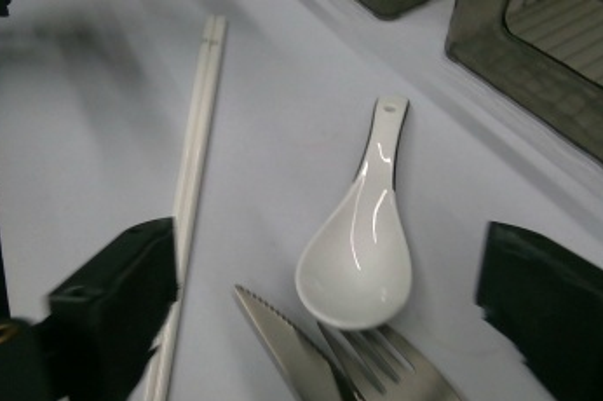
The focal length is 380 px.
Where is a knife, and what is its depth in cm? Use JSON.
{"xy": [316, 379], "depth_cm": 13.7}
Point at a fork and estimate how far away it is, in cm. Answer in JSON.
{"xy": [405, 391], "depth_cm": 11.6}
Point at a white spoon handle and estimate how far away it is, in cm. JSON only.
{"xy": [391, 110], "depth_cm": 19.5}
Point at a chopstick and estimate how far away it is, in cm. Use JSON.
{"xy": [213, 35], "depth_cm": 26.6}
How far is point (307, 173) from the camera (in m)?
0.191
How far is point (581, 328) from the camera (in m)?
0.066
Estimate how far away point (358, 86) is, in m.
0.219
